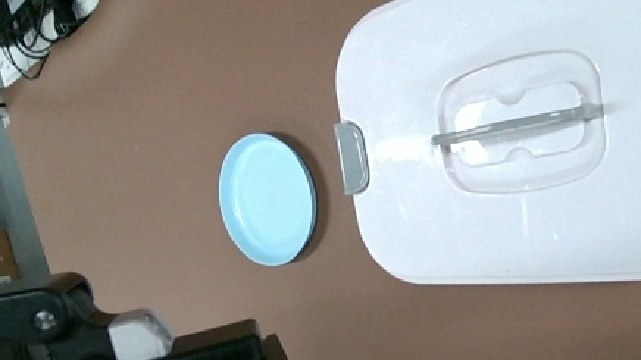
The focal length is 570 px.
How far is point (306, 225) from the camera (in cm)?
75.7
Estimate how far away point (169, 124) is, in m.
0.909
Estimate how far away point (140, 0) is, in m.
0.892
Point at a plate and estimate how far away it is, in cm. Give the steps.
Position in the image: (265, 184)
Opposite edges: (267, 134), (267, 265)
Span in the image = 265 - 134 = 131 px
Physical span: about 18.3 cm
Depth = focal length * physical span / span in the image = 570 * 18.3 / 131 = 79.6 cm
